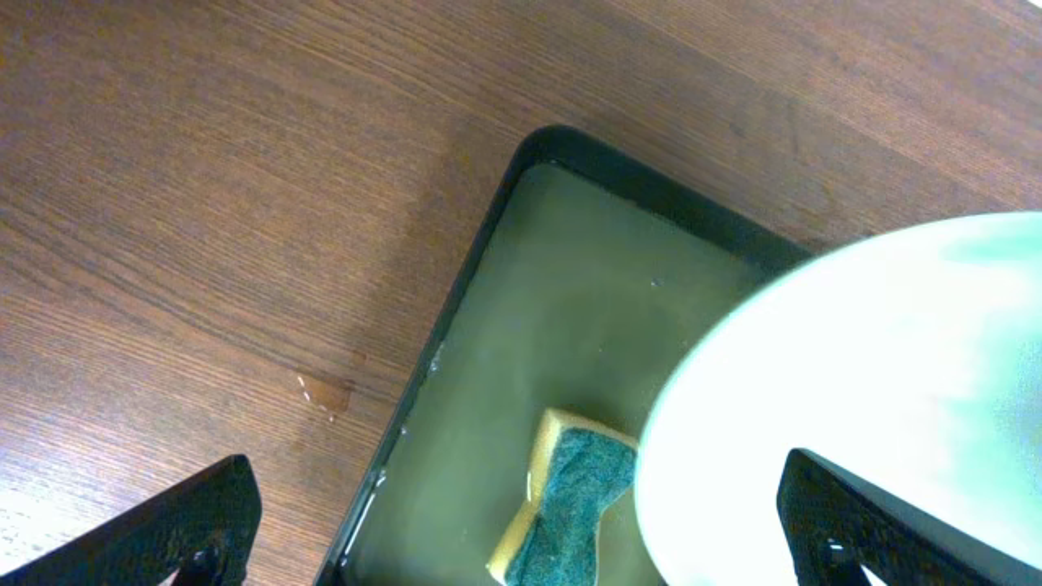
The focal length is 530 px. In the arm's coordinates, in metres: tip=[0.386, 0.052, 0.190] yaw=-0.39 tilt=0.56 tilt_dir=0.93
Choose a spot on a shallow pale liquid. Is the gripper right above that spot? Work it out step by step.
Shallow pale liquid: at (603, 290)
Going straight down, the gripper lands at: (466, 385)
Gap right in the image ≈ 0.077 m
Gap up in the image ≈ 0.053 m
Image right, in the arm's axes = (cos(yaw), sin(yaw)) = (cos(-0.39), sin(-0.39)) = (0.925, -0.380)
Image up, in the arm's axes = (-sin(yaw), cos(yaw)) = (0.380, 0.925)
Move = gap right × image right + gap up × image up = 0.077 × (0.925, -0.380) + 0.053 × (0.380, 0.925) = (0.091, 0.020) m
Goal = tip + move = (0.386, 0.052) + (0.091, 0.020) = (0.477, 0.072) m
Distance to move = √(0.091² + 0.020²) = 0.093 m
Lined up (within 0.02 m)? 0.093 ≥ 0.02, so no
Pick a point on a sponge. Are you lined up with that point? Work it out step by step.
Sponge: at (583, 454)
Going straight down, the gripper lands at: (466, 385)
Gap right in the image ≈ 0.059 m
Gap up in the image ≈ -0.034 m
Image right, in the arm's axes = (cos(yaw), sin(yaw)) = (cos(-0.39), sin(-0.39)) = (0.925, -0.380)
Image up, in the arm's axes = (-sin(yaw), cos(yaw)) = (0.380, 0.925)
Move = gap right × image right + gap up × image up = 0.059 × (0.925, -0.380) + (-0.034) × (0.380, 0.925) = (0.042, -0.054) m
Goal = tip + move = (0.386, 0.052) + (0.042, -0.054) = (0.428, -0.002) m
Distance to move = √(0.042² + (-0.054)²) = 0.068 m
Lined up (within 0.02 m)? 0.068 ≥ 0.02, so no
